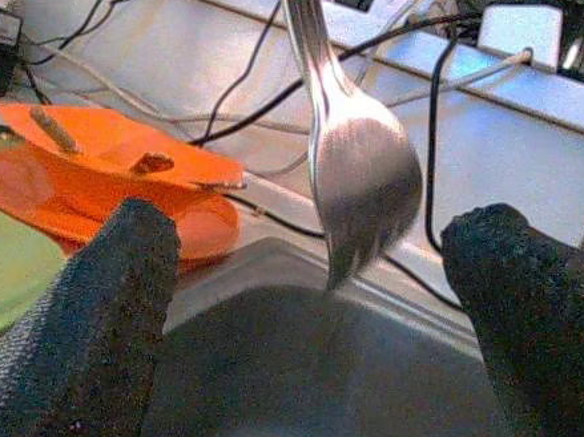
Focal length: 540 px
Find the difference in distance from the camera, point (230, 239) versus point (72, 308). The extra depth of point (230, 239) over point (72, 308) is 37.8 cm.
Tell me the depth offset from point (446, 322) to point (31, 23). Taking point (446, 322) as the reference, point (31, 23) is farther away by 19.7 cm.
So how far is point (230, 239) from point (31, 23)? As the crow flies, point (230, 239) to point (31, 23) is 46.2 cm.
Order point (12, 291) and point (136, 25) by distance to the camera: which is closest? Of point (12, 291) and point (136, 25), the shallower in depth is point (12, 291).
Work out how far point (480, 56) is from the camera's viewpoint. Relative to the camera, point (480, 56) sits at a depth of 47.4 cm.
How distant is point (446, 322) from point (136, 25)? Point (136, 25) and point (446, 322) sit about 47.7 cm from each other.
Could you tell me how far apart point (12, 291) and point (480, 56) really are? Point (12, 291) and point (480, 56) are 41.7 cm apart.
